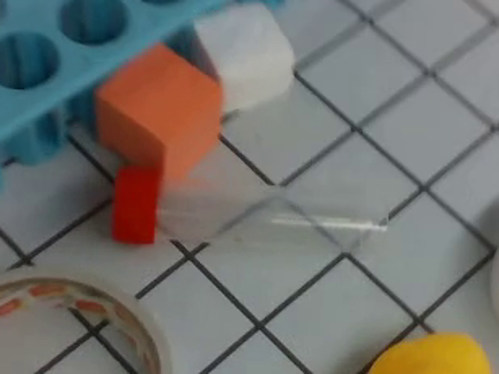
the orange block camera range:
38.4 centimeters.
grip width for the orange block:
5.3 centimeters.
